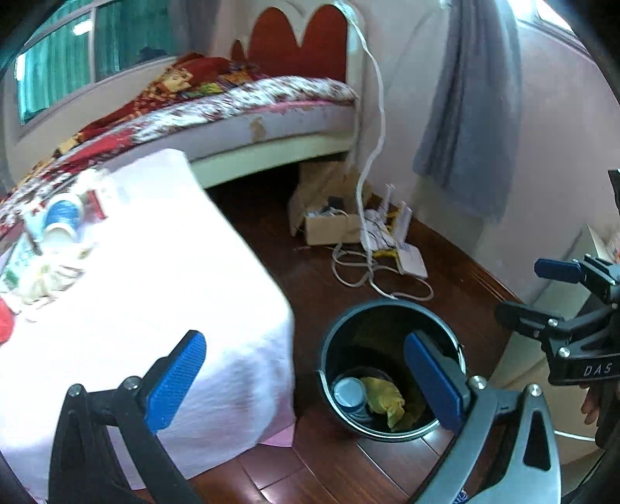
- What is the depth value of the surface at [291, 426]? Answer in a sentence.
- Measured from the camera, the surface at [291, 426] is 42.9 centimetres away.
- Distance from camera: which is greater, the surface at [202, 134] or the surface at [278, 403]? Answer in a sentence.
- Comparing how far the surface at [202, 134] and the surface at [278, 403] are from the camera, the farther is the surface at [202, 134].
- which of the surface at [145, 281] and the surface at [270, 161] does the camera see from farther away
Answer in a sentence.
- From the camera's viewpoint, the farther of the surface at [145, 281] and the surface at [270, 161] is the surface at [270, 161].
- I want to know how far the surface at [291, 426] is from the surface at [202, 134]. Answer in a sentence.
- distance from the surface at [291, 426] to the surface at [202, 134] is roughly 75.8 centimetres
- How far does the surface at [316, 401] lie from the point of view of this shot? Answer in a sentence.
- Relative to the camera, the surface at [316, 401] sits at a depth of 48.3 centimetres.
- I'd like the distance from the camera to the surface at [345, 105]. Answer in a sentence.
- The photo places the surface at [345, 105] at a depth of 74.9 centimetres.
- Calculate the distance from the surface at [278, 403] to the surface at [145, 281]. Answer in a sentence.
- The straight-line distance between the surface at [278, 403] and the surface at [145, 281] is 21.5 centimetres.
